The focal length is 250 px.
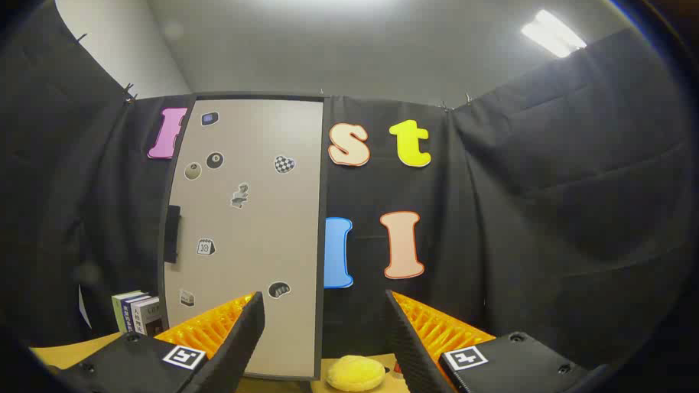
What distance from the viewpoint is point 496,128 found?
101.2 cm

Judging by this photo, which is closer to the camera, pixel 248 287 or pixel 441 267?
pixel 248 287

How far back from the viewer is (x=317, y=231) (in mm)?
537

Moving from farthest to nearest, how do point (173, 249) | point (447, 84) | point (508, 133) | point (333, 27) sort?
point (447, 84), point (333, 27), point (508, 133), point (173, 249)

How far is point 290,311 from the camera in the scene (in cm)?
48.5

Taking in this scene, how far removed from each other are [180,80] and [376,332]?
308.7cm

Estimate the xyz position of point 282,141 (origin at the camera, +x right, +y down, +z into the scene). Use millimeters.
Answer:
(-157, -149, 567)

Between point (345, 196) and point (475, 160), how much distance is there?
663 millimetres

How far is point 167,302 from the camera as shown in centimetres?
42.1

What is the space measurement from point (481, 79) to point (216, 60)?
2.646m

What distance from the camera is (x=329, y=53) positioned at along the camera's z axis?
1.888m

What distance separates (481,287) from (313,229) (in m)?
0.849

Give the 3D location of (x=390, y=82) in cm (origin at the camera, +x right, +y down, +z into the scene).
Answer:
(42.1, -128.6, 221.3)

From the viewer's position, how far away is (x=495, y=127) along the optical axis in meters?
1.018

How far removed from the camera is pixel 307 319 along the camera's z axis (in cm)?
48.9

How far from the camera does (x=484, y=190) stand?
1019 mm

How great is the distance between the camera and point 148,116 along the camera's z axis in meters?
0.932

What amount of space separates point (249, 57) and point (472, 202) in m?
2.305

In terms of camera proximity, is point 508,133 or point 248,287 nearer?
point 248,287

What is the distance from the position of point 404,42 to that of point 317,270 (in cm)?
213.7

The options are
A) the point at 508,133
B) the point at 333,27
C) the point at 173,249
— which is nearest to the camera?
the point at 173,249

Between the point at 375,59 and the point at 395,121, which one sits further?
the point at 375,59

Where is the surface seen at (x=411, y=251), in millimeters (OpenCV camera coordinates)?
(253, 253, 978)
